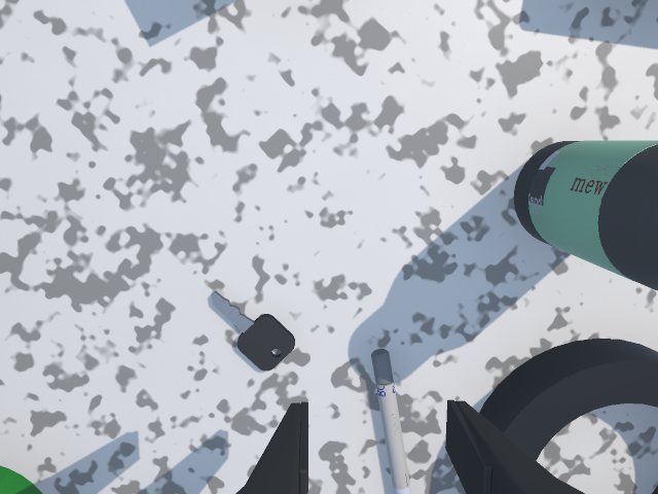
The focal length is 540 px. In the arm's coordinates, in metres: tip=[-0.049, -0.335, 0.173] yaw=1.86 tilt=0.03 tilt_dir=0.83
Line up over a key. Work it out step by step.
Key: at (257, 334)
Where the gripper would land: (345, 301)
Offset right in the picture ≈ -0.036 m
Offset up in the picture ≈ -0.012 m
Picture right, in the arm's axes = (cos(yaw), sin(yaw)) = (cos(1.86), sin(1.86)) = (-0.285, 0.958)
Picture up, in the arm's axes = (-sin(yaw), cos(yaw)) = (-0.958, -0.285)
Move = offset right · picture right + offset up · picture up = -0.036 · (-0.285, 0.958) + (-0.012) · (-0.958, -0.285) = (0.022, -0.031) m
New position = tip + move = (-0.049, -0.335) + (0.022, -0.031) = (-0.027, -0.366) m
Distance to move = √(0.022² + (-0.031)²) = 0.038 m
Lined up before the move (within 0.02 m)? 0.038 ≥ 0.02, so no
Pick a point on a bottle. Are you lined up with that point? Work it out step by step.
Bottle: at (595, 204)
Where the gripper would land: (345, 301)
Offset right in the picture ≈ 0.069 m
Offset up in the picture ≈ 0.048 m
Picture right, in the arm's axes = (cos(yaw), sin(yaw)) = (cos(1.86), sin(1.86)) = (-0.285, 0.958)
Picture up, in the arm's axes = (-sin(yaw), cos(yaw)) = (-0.958, -0.285)
Move = offset right · picture right + offset up · picture up = 0.069 · (-0.285, 0.958) + 0.048 · (-0.958, -0.285) = (-0.066, 0.052) m
New position = tip + move = (-0.049, -0.335) + (-0.066, 0.052) = (-0.115, -0.283) m
Distance to move = √((-0.066)² + 0.052²) = 0.084 m
Lined up (within 0.02 m)? 0.084 ≥ 0.02, so no
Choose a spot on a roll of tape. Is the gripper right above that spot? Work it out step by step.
Roll of tape: at (571, 388)
Where the gripper would land: (345, 301)
Offset right in the picture ≈ 0.088 m
Offset up in the picture ≈ -0.028 m
Picture right, in the arm's axes = (cos(yaw), sin(yaw)) = (cos(1.86), sin(1.86)) = (-0.285, 0.958)
Picture up, in the arm's axes = (-sin(yaw), cos(yaw)) = (-0.958, -0.285)
Move = offset right · picture right + offset up · picture up = 0.088 · (-0.285, 0.958) + (-0.028) · (-0.958, -0.285) = (0.002, 0.092) m
New position = tip + move = (-0.049, -0.335) + (0.002, 0.092) = (-0.047, -0.243) m
Distance to move = √(0.002² + 0.092²) = 0.092 m
Lined up (within 0.02 m)? 0.092 ≥ 0.02, so no
